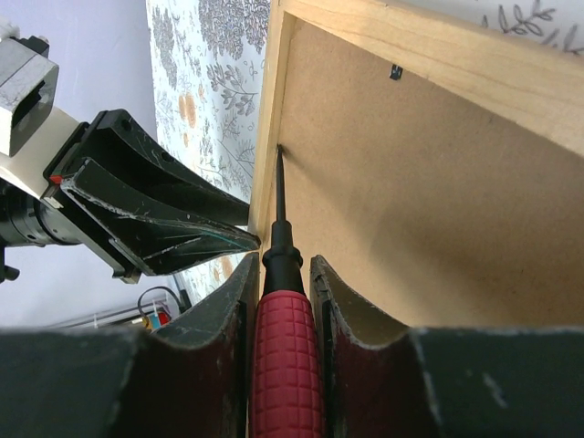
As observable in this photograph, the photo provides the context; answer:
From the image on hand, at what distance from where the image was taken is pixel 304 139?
0.189 m

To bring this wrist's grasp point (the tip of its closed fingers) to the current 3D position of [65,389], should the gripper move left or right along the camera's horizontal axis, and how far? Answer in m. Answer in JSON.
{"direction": "left", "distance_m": 0.018}

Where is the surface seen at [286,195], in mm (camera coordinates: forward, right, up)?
(222, -2, 15)

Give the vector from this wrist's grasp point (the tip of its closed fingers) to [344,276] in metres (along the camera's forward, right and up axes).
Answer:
(0.037, 0.030, -0.011)

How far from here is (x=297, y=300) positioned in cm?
11.7

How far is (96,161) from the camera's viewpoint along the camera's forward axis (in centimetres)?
21.7

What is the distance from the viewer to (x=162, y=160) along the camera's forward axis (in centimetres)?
24.1

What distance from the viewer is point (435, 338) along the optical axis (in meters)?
0.034

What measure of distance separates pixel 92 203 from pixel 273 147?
11.0 cm

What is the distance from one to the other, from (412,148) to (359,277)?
7.3 centimetres

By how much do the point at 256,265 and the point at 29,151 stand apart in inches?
6.07

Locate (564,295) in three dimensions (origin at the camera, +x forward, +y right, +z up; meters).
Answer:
(0.091, 0.070, -0.019)

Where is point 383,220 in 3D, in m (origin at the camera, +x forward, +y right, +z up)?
(0.150, 0.039, 0.000)

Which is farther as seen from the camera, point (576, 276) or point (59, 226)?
point (59, 226)

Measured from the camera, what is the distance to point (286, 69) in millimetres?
188

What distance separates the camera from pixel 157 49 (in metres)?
0.490

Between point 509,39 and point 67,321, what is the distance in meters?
1.015

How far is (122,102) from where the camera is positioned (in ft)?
2.029

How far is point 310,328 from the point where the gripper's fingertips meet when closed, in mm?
42

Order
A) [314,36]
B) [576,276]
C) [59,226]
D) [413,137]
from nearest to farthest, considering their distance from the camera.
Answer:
[576,276]
[413,137]
[314,36]
[59,226]

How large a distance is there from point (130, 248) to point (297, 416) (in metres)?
0.182

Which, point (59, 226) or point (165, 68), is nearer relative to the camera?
point (59, 226)

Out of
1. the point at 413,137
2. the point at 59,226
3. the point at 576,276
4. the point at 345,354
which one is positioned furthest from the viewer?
the point at 59,226

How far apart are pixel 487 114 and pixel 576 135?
0.087ft

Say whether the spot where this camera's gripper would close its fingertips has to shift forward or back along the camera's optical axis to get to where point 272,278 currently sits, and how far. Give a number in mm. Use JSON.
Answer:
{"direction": "back", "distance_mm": 22}

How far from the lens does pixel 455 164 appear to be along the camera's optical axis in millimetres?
112

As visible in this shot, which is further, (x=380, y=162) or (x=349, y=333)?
(x=380, y=162)
